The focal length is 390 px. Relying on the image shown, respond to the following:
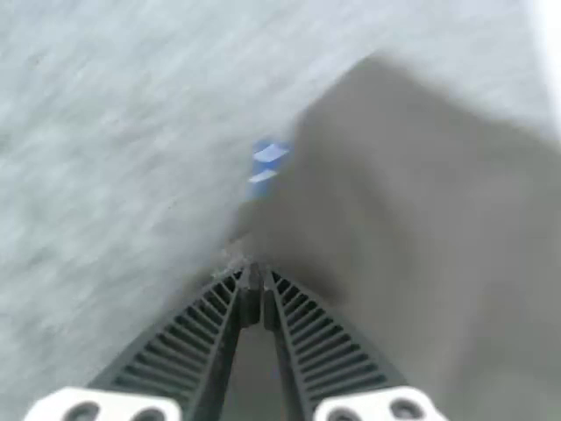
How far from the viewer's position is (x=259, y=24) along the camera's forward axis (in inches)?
10.23

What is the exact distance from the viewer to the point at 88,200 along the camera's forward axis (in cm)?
19.1

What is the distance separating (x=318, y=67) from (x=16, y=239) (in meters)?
0.204

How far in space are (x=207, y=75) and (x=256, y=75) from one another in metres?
0.032

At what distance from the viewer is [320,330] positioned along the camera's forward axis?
10.0 cm

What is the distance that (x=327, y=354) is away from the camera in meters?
0.091

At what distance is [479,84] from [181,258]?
291 millimetres

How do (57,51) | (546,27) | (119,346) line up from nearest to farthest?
(119,346) < (57,51) < (546,27)

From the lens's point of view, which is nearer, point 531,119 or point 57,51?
point 57,51

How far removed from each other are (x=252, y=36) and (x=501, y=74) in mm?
240

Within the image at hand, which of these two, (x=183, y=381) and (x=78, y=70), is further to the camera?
(x=78, y=70)

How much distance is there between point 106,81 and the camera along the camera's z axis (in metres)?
0.209

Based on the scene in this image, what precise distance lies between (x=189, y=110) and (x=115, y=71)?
4.2cm

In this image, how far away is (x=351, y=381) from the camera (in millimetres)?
83

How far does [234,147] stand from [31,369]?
0.144m

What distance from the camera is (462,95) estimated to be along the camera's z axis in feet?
1.074

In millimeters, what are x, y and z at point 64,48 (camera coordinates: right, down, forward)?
(-116, -84, 204)

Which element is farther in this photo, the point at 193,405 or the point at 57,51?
the point at 57,51

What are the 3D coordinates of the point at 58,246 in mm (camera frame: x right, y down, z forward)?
(-105, 16, 181)

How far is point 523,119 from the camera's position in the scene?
0.352 metres

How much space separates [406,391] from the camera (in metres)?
0.077

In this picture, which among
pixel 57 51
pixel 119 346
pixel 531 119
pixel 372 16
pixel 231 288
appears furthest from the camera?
pixel 531 119

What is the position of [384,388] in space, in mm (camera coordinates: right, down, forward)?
(19, 36, 81)
